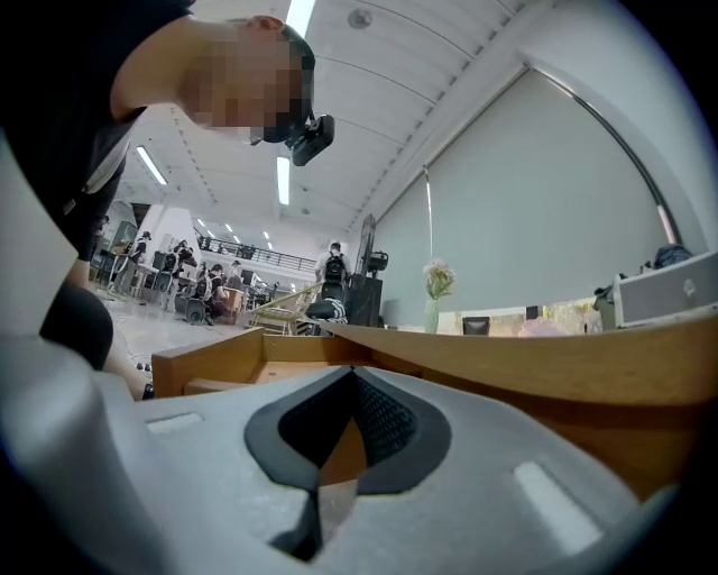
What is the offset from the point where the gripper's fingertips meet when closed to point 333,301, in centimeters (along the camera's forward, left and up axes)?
(148.7, 23.3, -9.0)

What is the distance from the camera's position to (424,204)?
1821 mm

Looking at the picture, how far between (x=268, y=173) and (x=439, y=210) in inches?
110.45

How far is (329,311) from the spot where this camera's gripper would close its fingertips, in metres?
1.371

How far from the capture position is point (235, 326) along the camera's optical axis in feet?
9.180

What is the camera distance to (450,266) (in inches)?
52.92

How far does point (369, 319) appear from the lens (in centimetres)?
172.7

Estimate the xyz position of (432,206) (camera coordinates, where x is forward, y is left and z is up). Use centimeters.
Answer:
(168.2, -80.0, 87.7)

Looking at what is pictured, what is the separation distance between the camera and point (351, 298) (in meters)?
1.587

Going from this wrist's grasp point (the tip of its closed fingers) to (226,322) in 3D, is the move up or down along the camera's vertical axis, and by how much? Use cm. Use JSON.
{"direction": "down", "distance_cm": 65.4}

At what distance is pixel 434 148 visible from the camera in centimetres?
158.8

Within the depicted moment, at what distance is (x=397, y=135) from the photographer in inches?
67.98

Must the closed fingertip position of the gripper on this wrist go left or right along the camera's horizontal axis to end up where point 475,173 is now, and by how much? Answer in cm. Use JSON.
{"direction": "right", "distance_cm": 101.7}

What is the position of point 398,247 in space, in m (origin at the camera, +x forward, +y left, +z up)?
(2.213, -0.528, 0.517)

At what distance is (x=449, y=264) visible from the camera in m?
1.361

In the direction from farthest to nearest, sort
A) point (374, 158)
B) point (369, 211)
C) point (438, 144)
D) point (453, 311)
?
point (369, 211) → point (374, 158) → point (438, 144) → point (453, 311)

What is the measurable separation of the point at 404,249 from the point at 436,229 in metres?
0.554

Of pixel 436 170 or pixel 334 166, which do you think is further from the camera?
pixel 334 166

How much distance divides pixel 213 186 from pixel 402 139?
3713mm

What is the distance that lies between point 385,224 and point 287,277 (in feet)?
9.731

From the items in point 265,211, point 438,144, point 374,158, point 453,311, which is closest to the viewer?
point 453,311

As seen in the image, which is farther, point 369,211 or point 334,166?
point 369,211

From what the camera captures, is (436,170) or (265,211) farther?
(265,211)

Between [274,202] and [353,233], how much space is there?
6.034 ft

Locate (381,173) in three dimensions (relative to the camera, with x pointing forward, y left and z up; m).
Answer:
(2.374, -0.356, 1.763)

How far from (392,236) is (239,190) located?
3.206m

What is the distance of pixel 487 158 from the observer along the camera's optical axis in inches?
40.45
